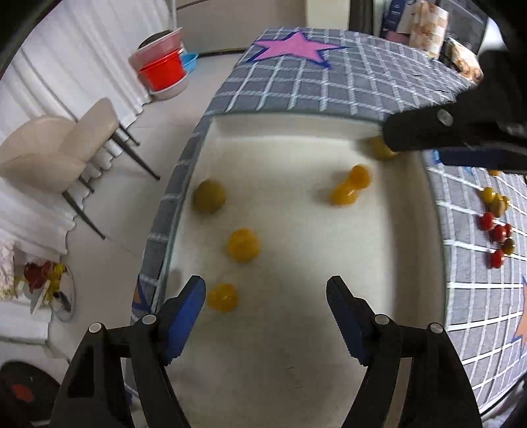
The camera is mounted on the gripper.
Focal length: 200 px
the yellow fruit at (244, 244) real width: 2.4 centimetres
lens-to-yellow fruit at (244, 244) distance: 14.2 centimetres
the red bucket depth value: 97.7 centimetres
